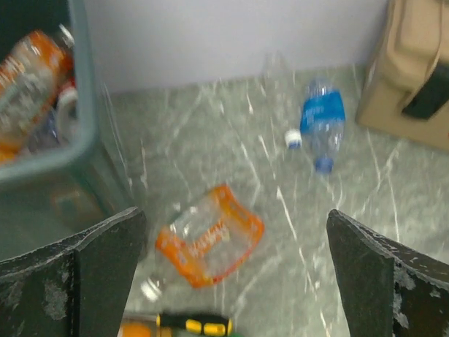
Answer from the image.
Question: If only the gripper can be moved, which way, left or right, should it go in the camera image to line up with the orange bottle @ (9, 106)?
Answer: left

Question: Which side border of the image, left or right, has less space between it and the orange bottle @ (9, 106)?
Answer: left

